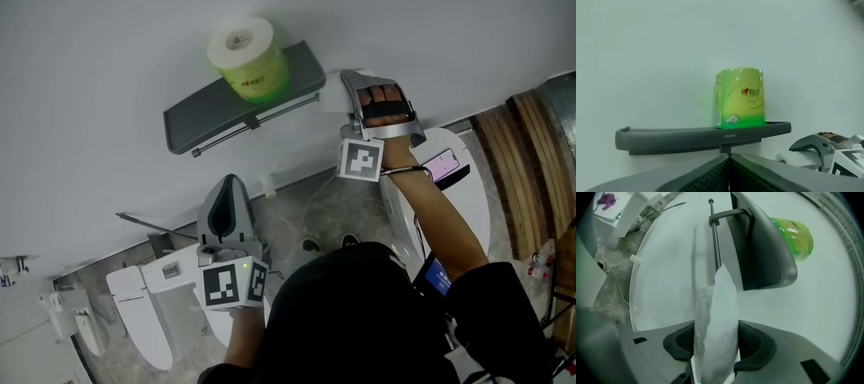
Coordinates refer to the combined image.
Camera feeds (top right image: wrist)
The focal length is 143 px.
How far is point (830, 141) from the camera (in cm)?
22.2
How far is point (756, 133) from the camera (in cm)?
21.3
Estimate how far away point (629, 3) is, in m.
0.244
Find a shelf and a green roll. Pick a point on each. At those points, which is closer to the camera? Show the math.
Shelf: at (698, 138), depth ≈ 17.0 cm
Green roll: at (741, 98), depth ≈ 23.1 cm
Compare the depths: 17.0 < 23.1
Closer to the camera: shelf
